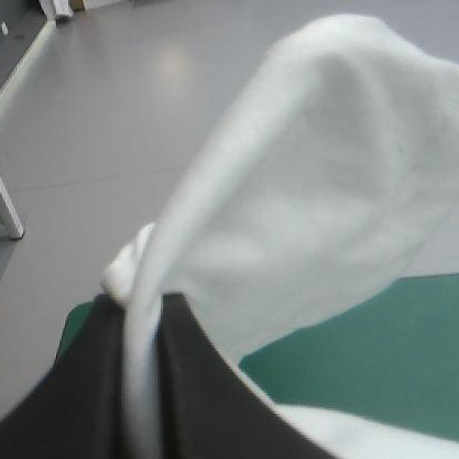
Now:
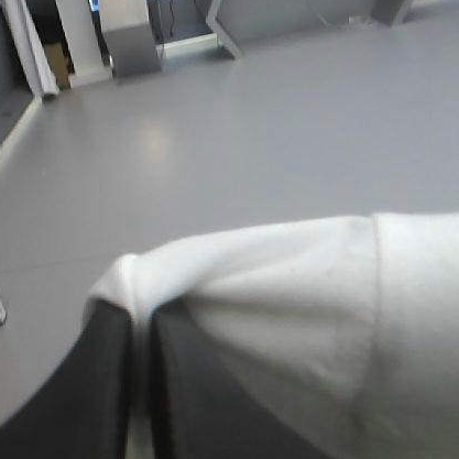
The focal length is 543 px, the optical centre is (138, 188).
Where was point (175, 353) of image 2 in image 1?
on the gripper
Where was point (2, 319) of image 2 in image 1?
[21, 234]
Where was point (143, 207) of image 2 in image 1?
[158, 132]
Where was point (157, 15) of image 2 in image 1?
out of view
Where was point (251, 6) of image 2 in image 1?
out of view
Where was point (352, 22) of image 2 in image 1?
out of view
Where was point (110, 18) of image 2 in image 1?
out of view
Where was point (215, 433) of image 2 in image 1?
on the gripper
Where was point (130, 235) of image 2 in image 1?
[145, 159]
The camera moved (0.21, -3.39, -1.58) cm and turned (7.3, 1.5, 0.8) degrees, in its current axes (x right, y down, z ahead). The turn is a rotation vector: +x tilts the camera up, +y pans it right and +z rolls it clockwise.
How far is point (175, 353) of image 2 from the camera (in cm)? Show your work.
Match in image 1: it moves with the camera, so can't triangulate
Depth by eye ≈ 8.9 cm
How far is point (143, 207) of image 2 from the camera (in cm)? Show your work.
Match in image 1: (158, 132)
Lens distortion: small
Corrected for the turn = (158, 132) rotated by (-7.3, -1.5, -0.8) degrees = (143, 201)
Shift in y = 201 - 207 = -6 px, too small to triangulate
Depth by eye ≈ 314.6 cm
